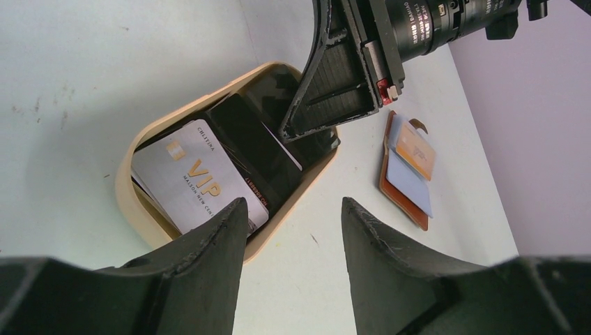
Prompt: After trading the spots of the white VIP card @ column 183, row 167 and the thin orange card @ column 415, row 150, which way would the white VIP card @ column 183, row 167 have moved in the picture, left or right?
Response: right

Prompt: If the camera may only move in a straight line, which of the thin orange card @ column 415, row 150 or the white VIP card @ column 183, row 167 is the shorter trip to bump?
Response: the white VIP card

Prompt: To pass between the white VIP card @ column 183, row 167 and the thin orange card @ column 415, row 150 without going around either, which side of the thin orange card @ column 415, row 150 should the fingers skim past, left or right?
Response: left

